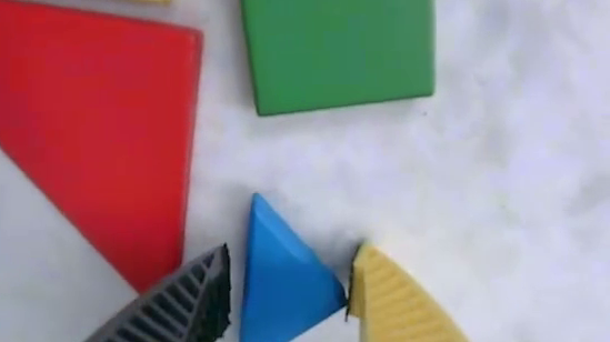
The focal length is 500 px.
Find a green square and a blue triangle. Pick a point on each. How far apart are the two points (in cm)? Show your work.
Green square: pixel (337, 9), depth ~ 9.3 cm
Blue triangle: pixel (281, 281), depth ~ 11.4 cm
Difference in the image plane ~ 5.5 cm
Depth difference = 11.4 - 9.3 = 2.1 cm
Straight-line distance = sqrt(difference in the image plane**2 + depth difference**2) = sqrt(5.5**2 + 2.1**2) = 5.9 cm
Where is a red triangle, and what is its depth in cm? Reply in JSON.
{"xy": [71, 121], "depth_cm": 11.0}
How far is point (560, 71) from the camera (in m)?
0.105
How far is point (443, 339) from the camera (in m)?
0.092
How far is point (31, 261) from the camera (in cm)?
13.0
